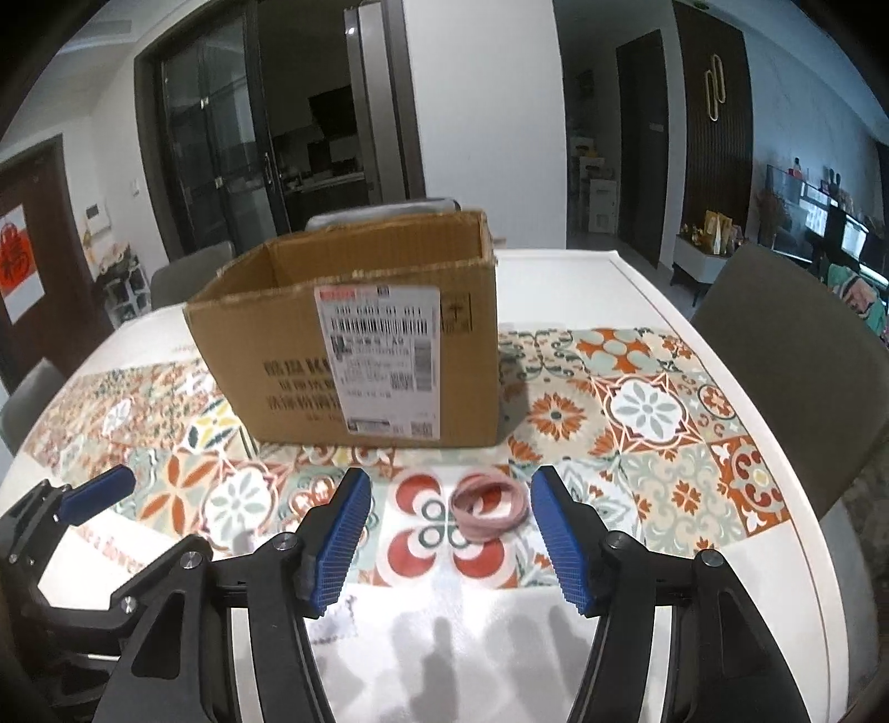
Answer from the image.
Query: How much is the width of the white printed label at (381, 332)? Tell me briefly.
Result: Just about 7.2 centimeters.
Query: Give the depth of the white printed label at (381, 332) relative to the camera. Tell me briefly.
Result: Looks like 19.7 centimeters.
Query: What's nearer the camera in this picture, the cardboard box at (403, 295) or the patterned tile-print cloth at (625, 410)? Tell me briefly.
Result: The cardboard box, it seems.
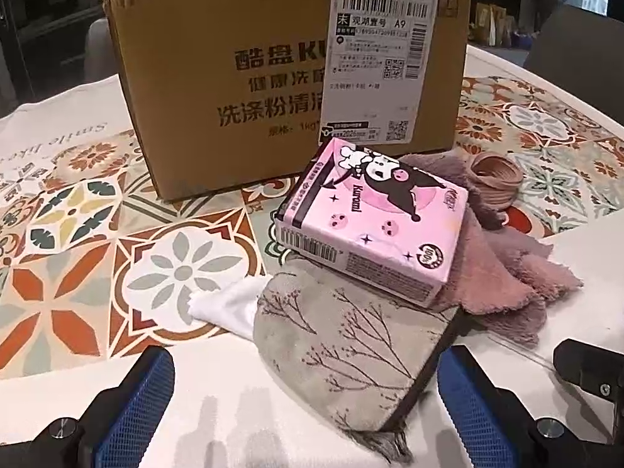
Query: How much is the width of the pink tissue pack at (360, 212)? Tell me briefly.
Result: Just about 6.8 centimeters.
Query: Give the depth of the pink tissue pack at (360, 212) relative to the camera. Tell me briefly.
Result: Looks like 14.9 centimeters.
